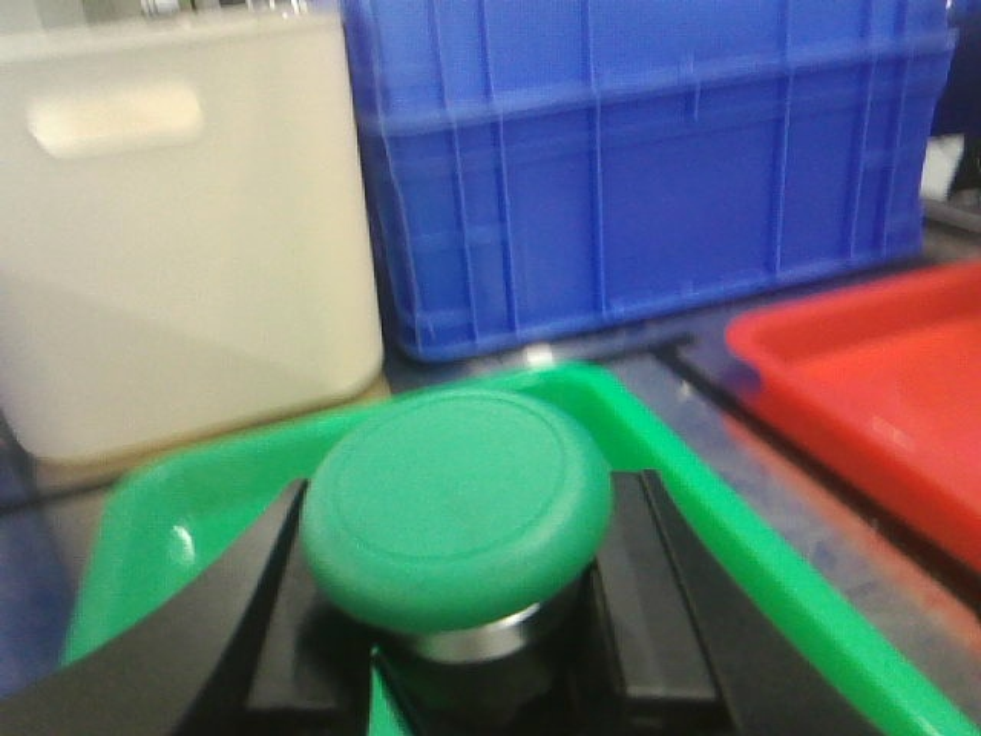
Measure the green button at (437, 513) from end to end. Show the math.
True span ≈ 3.6 cm
Opposite edges: (305, 547), (607, 471)
Span in pixels = √((607 - 305)² + (547 - 471)²) = 311 px
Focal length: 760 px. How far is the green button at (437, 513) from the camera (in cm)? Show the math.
Distance from the camera = focal length · true span / span in pixels = 760 · 3.6 / 311 = 8.8 cm
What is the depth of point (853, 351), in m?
0.463
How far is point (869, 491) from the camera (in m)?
0.344
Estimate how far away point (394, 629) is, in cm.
8.0
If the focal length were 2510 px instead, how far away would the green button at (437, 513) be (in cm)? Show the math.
Distance from the camera = focal length · true span / span in pixels = 2510 · 3.6 / 311 = 29.1 cm
